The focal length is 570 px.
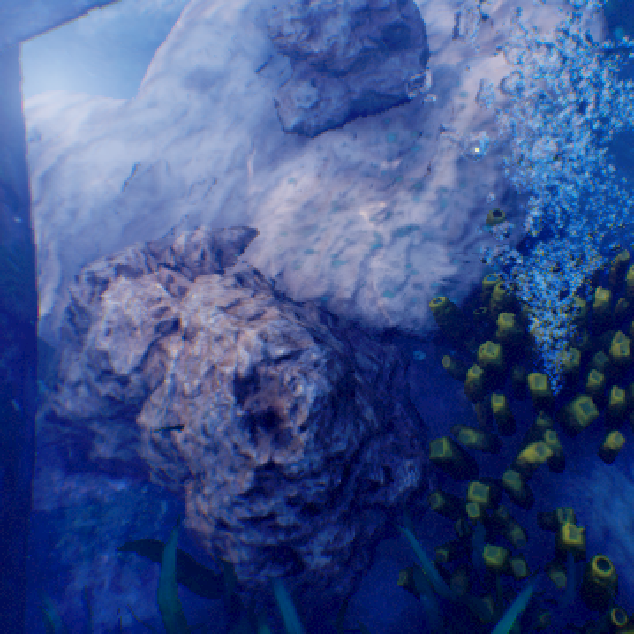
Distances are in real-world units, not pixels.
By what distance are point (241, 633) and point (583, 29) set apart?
5458mm

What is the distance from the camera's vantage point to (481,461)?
402cm

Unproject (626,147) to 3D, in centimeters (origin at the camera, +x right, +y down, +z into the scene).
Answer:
(291, -159, 488)

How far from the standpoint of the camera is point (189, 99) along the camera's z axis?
6063 mm

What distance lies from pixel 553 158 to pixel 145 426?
3.62 m

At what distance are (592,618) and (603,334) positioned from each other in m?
1.77

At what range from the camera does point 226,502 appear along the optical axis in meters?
3.43

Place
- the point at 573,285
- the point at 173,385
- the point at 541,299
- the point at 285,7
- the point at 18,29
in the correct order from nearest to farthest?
the point at 173,385
the point at 541,299
the point at 573,285
the point at 285,7
the point at 18,29

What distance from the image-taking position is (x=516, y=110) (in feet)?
14.3

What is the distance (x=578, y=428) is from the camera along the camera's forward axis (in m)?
3.54

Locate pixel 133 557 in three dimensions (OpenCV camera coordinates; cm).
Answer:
(-131, 174, 449)

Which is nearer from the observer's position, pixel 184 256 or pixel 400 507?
pixel 400 507

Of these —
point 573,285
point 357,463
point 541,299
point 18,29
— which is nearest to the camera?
point 357,463

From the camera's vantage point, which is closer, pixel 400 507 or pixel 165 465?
pixel 400 507

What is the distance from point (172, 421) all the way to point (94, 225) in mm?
2782

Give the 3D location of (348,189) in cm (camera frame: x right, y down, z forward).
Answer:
(30, -110, 477)

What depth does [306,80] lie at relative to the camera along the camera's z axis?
17.2 ft

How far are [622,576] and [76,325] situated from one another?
449cm

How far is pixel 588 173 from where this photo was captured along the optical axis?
16.0ft

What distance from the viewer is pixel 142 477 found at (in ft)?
15.6

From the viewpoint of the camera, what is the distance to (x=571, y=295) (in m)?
3.71

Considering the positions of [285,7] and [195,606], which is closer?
[195,606]

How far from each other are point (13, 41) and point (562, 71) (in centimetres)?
476
